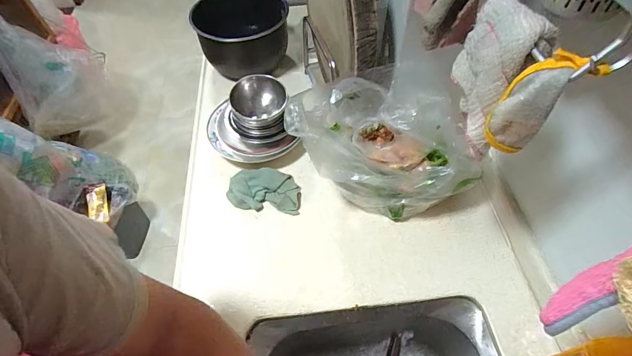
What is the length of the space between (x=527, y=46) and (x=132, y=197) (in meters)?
1.40

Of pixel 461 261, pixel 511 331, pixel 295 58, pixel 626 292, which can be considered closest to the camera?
pixel 626 292

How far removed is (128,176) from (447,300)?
150.8 cm

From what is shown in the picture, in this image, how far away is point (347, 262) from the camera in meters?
0.63

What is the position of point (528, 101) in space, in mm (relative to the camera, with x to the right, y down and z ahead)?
(195, -70, 323)

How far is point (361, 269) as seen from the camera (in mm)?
616

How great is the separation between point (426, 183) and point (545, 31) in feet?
0.99

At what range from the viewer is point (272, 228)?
2.178ft

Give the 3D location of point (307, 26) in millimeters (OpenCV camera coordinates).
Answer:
(-20, -355, 826)

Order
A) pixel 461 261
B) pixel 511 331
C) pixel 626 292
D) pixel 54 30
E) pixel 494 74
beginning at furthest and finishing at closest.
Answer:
1. pixel 54 30
2. pixel 461 261
3. pixel 511 331
4. pixel 494 74
5. pixel 626 292

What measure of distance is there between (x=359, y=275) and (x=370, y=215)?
11.8 cm

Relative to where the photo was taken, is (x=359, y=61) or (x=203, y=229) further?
(x=203, y=229)

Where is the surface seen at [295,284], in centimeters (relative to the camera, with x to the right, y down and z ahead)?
(-3.5, 18.1, 60.3)

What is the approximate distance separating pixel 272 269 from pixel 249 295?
5.8 cm

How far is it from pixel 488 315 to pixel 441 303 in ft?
0.24

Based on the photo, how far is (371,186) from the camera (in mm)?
620

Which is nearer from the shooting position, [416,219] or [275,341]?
[275,341]

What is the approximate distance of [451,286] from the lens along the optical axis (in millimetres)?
593

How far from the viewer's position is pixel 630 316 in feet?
0.67

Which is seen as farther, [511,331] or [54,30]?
[54,30]

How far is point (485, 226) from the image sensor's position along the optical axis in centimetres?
66.5

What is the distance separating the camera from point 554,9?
356 millimetres

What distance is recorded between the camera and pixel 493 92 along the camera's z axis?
1.222 ft
